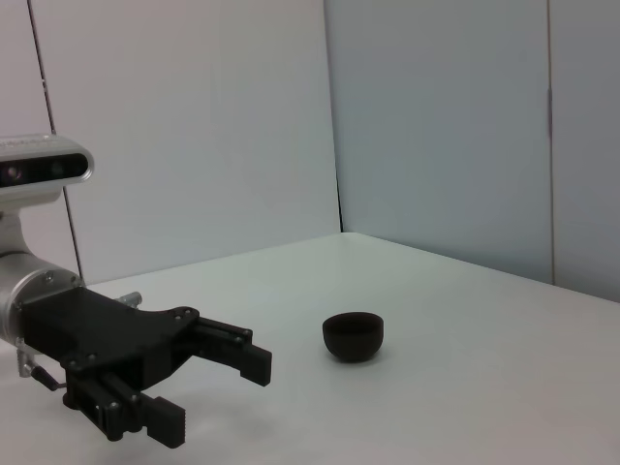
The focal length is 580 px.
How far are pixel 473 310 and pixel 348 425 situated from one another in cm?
22.9

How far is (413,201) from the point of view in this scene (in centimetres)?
80.5

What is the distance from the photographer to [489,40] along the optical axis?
0.642 meters

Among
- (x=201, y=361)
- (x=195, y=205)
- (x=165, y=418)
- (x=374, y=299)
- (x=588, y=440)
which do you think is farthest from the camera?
(x=195, y=205)

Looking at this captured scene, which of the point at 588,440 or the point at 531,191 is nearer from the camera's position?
the point at 588,440

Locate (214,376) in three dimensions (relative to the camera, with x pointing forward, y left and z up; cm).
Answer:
(47.6, 8.2, -11.5)

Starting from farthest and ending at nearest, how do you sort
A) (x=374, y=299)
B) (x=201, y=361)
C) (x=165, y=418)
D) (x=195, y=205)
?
(x=195, y=205) > (x=374, y=299) > (x=201, y=361) > (x=165, y=418)

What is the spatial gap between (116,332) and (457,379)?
0.247 meters

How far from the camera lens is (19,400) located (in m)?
0.466

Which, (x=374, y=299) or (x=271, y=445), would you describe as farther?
(x=374, y=299)

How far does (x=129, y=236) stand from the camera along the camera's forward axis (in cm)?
79.2

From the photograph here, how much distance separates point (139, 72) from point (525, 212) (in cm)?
50.7

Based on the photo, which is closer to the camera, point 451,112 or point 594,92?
point 594,92

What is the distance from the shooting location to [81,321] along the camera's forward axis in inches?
13.41

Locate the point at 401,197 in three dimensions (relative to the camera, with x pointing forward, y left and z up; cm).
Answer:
(82.3, -11.9, 5.2)

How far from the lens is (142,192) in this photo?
2.592 feet

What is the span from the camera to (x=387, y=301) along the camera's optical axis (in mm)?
614

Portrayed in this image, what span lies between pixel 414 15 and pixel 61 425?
589mm

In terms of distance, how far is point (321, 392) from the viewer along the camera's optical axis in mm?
434

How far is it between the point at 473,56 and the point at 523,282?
0.258 meters

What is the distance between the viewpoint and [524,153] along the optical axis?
639 millimetres

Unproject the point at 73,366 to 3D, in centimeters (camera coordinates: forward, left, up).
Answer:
(29.9, 12.3, -6.7)

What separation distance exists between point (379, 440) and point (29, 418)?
0.851ft
